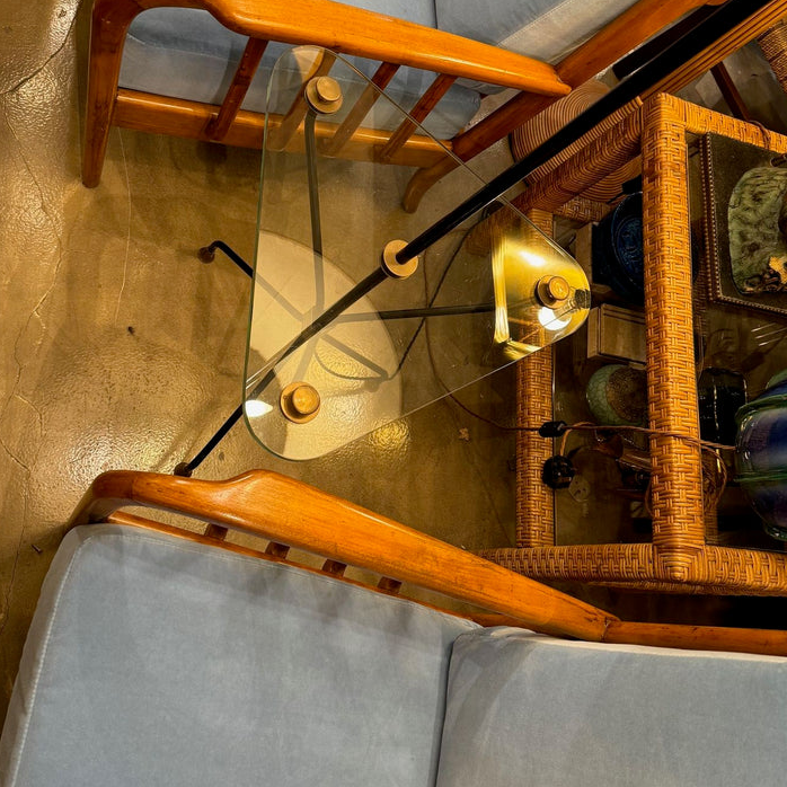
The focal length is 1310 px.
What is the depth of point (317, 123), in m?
1.81
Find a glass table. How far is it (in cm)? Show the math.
Pixel: (380, 267)
Edge pixels: (341, 59), (401, 416)
Size in pixels = √((401 - 341)² + (416 - 59)²) = 362 px
Real size ≈ 50.3 cm
Depth = focal length × real size / size in pixels = 1310 × 50.3 / 362 = 182.0 cm
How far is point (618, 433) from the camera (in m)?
2.08
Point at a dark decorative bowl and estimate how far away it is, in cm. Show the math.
Pixel: (626, 249)
Edge pixels: (619, 203), (633, 302)
Size in pixels = √((633 - 619)² + (302 - 203)²) = 100 px
Real size ≈ 16.4 cm
Depth = focal length × real size / size in pixels = 1310 × 16.4 / 100 = 214.8 cm
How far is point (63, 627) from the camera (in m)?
1.54
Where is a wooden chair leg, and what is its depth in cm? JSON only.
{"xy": [103, 83], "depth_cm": 187.3}
